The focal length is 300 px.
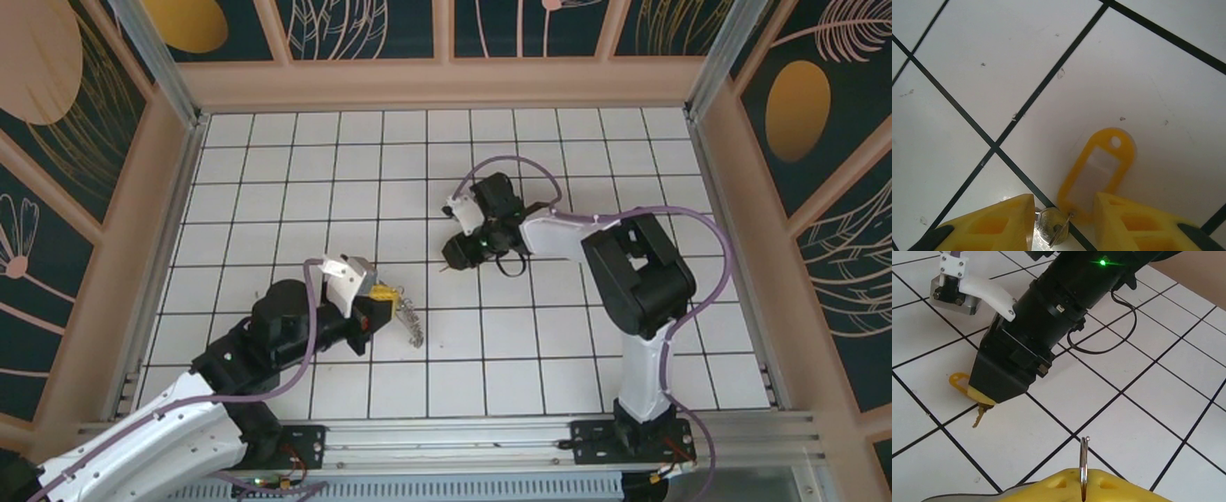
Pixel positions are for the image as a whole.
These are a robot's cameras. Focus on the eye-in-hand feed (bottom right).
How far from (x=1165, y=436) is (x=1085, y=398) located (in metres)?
0.110

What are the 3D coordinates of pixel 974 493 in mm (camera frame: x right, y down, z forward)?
(-76, 106, 274)

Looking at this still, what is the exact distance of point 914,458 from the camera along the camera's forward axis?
285 millimetres

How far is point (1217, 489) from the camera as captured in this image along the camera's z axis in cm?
32.2

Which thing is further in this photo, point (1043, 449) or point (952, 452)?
point (1043, 449)

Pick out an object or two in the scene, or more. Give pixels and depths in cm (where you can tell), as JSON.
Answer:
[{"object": "keyring", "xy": [1083, 454]}, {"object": "tiled table", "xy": [905, 420], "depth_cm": 31.0}]

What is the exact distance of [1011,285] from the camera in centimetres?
51.6

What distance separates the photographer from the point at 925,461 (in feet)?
0.935

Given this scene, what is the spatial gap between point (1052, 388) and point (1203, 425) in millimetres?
206

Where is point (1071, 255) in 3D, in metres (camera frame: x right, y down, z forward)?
(0.010, -0.098, 0.239)

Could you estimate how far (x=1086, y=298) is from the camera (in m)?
0.251

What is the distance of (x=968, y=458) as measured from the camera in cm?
29.5

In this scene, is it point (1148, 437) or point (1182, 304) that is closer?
point (1148, 437)

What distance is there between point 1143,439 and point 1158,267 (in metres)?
0.550

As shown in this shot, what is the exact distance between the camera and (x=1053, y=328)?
266mm

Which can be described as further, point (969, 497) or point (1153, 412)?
point (1153, 412)

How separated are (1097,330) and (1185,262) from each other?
385mm

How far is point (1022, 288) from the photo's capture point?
51.6 cm
